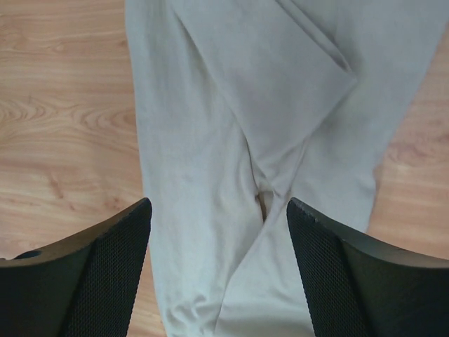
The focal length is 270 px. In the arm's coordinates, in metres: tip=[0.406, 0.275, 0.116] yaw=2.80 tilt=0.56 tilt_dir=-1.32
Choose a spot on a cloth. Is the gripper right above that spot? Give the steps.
Cloth: at (270, 101)
Spot straight below the gripper: (257, 150)
Error right in the image ≈ 0.008 m
Error up in the image ≈ 0.041 m
Image right, in the arm's axes = (cos(yaw), sin(yaw)) = (cos(2.80), sin(2.80)) = (-0.942, 0.335)
Image up, in the arm's axes = (-sin(yaw), cos(yaw)) = (-0.335, -0.942)
Move = error right × image right + error up × image up = 0.008 × (-0.942, 0.335) + 0.041 × (-0.335, -0.942) = (-0.021, -0.036) m
New position = tip + move = (0.406, 0.275) + (-0.021, -0.036) = (0.385, 0.239) m
Length of the move = √((-0.021)² + (-0.036)²) = 0.042 m
Lined up (within 0.02 m)? 0.042 ≥ 0.02, so no
